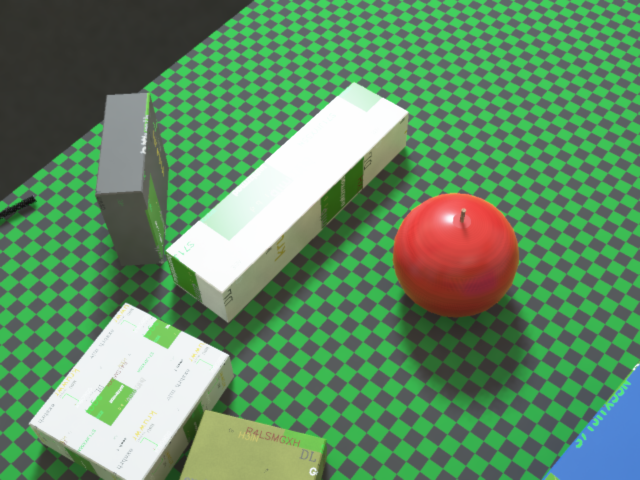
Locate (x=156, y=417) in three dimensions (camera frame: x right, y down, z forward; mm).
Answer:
(-90, 97, 467)

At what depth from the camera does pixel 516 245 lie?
0.50 m

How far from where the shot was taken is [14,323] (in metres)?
0.54

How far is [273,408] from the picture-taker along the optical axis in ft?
1.64

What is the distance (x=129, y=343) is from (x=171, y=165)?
0.16 metres

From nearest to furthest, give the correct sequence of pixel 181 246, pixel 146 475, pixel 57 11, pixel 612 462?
pixel 612 462, pixel 146 475, pixel 181 246, pixel 57 11

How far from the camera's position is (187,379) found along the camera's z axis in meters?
0.48

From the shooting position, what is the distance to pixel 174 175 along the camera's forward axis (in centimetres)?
60.5

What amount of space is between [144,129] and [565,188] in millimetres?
288

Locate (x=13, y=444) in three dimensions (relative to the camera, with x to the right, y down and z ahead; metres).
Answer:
(-0.176, 0.118, 0.490)

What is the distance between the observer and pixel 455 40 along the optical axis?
68.1 centimetres

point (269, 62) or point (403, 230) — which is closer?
point (403, 230)

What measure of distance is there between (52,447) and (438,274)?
240 millimetres

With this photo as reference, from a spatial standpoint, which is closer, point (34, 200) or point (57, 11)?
point (34, 200)

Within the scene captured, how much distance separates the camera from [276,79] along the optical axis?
2.162 ft

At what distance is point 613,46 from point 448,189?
0.662 feet

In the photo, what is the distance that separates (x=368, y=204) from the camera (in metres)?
0.59
